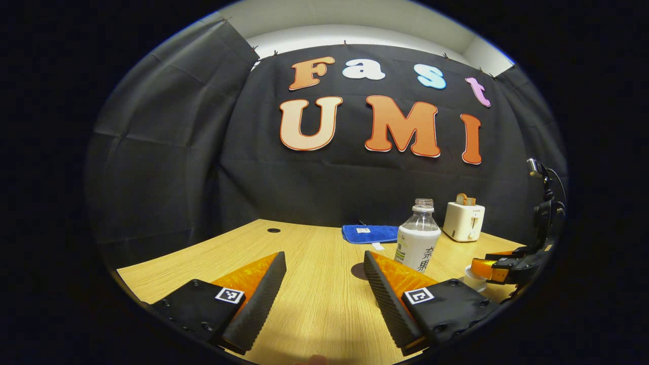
range to pixel 431,90: 0.605 m
pixel 299,126 distance from lens: 0.750 m
pixel 385,288 or pixel 385,165 farther away: pixel 385,165
viewer distance to pixel 296,139: 0.748 m
camera range to pixel 428,79: 0.625 m
